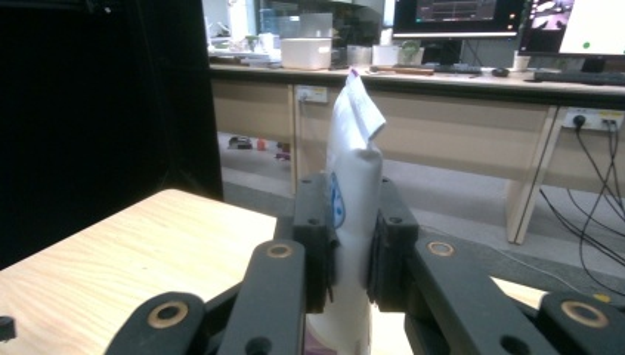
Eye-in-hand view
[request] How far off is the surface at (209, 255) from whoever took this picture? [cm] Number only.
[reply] 49.3
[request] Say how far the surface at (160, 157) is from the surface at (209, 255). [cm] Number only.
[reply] 121.6
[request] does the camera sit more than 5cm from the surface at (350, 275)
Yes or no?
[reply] yes
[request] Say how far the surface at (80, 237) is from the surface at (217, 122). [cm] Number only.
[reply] 154.6
